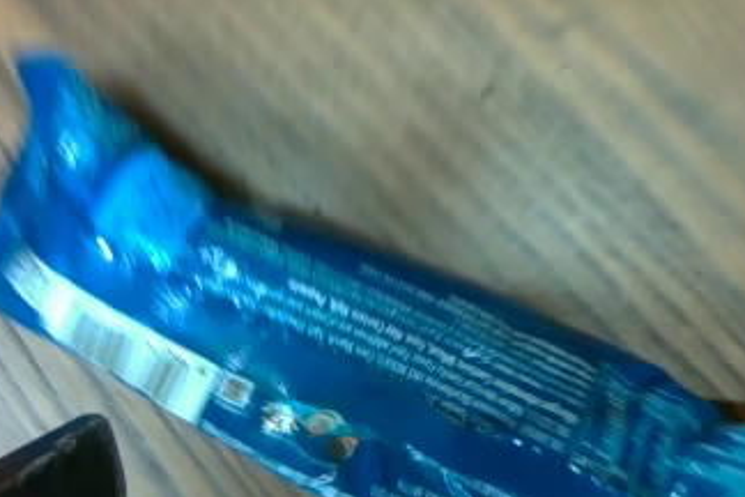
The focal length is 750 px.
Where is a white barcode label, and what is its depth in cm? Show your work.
Pixel: (175, 376)
Opposite edges: (7, 276), (207, 398)
Size in pixels = sqrt((207 - 7)^2 + (398 - 276)^2) = 234 px
Physical size ≈ 4.9 cm
Distance from the camera = focal length * physical size / size in pixels = 750 * 4.9 / 234 = 15.7 cm
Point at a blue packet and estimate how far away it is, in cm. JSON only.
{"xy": [463, 419], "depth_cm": 15.7}
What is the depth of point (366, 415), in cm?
15.5
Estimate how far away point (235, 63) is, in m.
0.18
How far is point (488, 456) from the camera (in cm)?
15.6
